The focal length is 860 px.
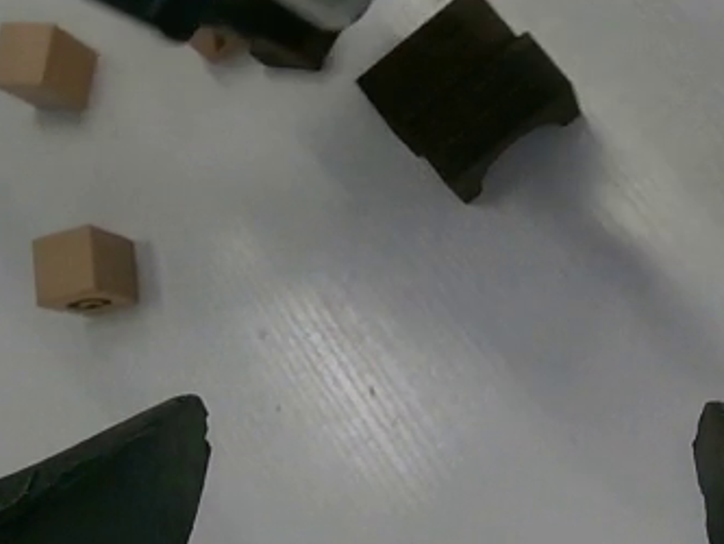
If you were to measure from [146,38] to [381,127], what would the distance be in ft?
0.43

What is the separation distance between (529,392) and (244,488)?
12.5 cm

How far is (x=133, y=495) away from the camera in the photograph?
4.85 inches

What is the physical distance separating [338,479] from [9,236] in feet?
0.67

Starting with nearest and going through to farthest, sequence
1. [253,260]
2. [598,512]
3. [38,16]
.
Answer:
[598,512] → [253,260] → [38,16]

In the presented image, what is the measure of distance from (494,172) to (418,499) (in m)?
0.13

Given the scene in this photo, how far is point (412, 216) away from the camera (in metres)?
0.35

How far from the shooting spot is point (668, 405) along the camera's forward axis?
0.30 metres

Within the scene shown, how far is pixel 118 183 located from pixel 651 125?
239 millimetres

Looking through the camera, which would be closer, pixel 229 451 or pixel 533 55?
pixel 533 55

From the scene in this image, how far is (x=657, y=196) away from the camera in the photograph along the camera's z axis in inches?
12.45

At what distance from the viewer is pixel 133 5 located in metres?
0.21

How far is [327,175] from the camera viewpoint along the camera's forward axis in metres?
0.37

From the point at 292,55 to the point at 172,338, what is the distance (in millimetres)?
132

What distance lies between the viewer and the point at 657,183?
317mm

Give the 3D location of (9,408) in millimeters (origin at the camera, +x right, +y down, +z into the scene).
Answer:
(-159, 62, 410)

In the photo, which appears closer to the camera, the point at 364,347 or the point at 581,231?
the point at 581,231

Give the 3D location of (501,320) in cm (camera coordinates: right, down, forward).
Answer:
(5.5, 1.9, 33.1)

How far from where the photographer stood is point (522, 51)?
0.32 metres

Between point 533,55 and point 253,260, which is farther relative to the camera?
point 253,260

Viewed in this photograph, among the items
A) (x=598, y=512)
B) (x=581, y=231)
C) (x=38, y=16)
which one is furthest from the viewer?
(x=38, y=16)

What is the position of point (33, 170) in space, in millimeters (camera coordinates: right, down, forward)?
(-153, -47, 431)

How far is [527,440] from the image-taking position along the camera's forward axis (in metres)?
0.32
